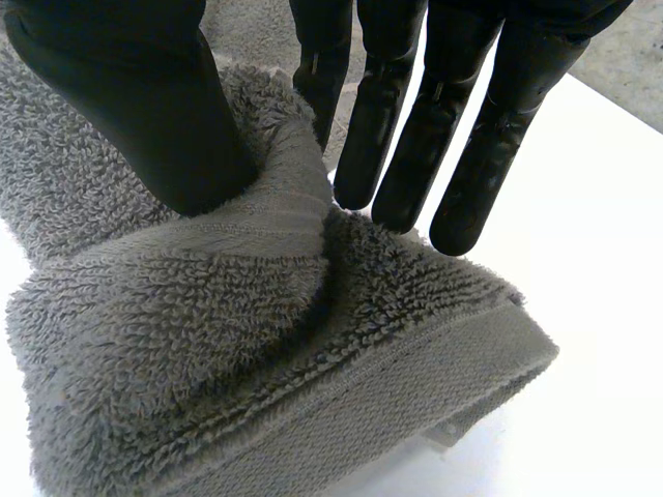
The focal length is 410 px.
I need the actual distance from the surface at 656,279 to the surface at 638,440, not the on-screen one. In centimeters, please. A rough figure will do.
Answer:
about 17 centimeters
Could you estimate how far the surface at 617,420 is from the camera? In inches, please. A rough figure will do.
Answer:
about 11 inches
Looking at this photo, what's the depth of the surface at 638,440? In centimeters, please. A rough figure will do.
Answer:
about 26 centimeters
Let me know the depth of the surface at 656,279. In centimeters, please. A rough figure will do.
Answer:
about 36 centimeters
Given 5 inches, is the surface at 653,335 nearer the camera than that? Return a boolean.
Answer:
false
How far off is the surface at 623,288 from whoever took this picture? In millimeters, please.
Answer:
about 346 millimeters
